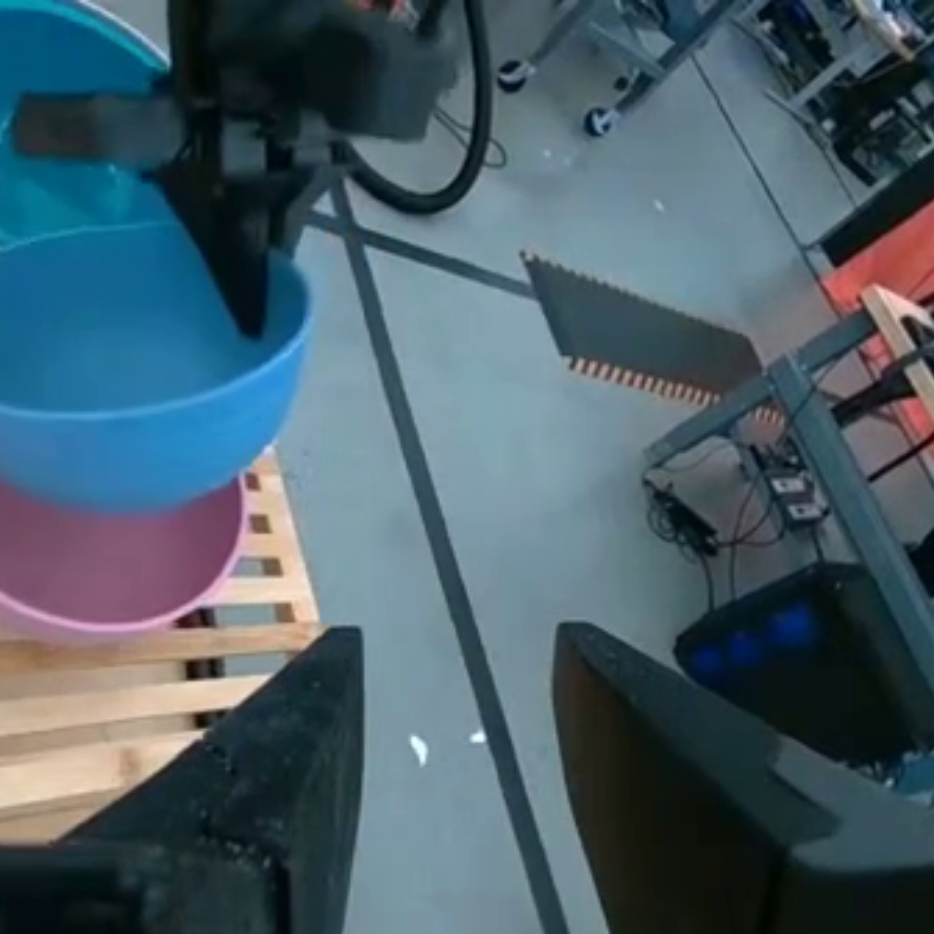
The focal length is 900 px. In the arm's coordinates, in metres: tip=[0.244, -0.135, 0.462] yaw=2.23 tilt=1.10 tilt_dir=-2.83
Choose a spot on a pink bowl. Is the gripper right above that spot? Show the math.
Pink bowl: pixel (76, 574)
Where the gripper would land: left of the picture
Offset right in the picture ~ 0.016 m
Offset up in the picture ~ 0.152 m
Picture right, in the arm's axes = (cos(yaw), sin(yaw)) = (cos(2.23), sin(2.23)) = (-0.612, 0.790)
Picture up, in the arm's axes = (-sin(yaw), cos(yaw)) = (-0.790, -0.612)
Move = offset right * picture right + offset up * picture up = 0.016 * (-0.612, 0.790) + 0.152 * (-0.790, -0.612) = (-0.130, -0.080) m
Target = tip + move = (0.244, -0.135) + (-0.130, -0.080) = (0.114, -0.215) m
Length of the move = sqrt((-0.130)**2 + (-0.080)**2) = 0.153 m
Lined up (within 0.02 m)? 0.153 >= 0.02, so no
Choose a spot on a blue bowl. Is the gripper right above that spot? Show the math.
Blue bowl: pixel (101, 387)
Where the gripper would land: left of the picture
Offset right in the picture ~ -0.001 m
Offset up in the picture ~ 0.224 m
Picture right, in the arm's axes = (cos(yaw), sin(yaw)) = (cos(2.23), sin(2.23)) = (-0.612, 0.790)
Picture up, in the arm's axes = (-sin(yaw), cos(yaw)) = (-0.790, -0.612)
Move = offset right * picture right + offset up * picture up = -0.001 * (-0.612, 0.790) + 0.224 * (-0.790, -0.612) = (-0.176, -0.138) m
Target = tip + move = (0.244, -0.135) + (-0.176, -0.138) = (0.068, -0.273) m
Length of the move = sqrt((-0.176)**2 + (-0.138)**2) = 0.224 m
Lined up (within 0.02 m)? 0.224 >= 0.02, so no
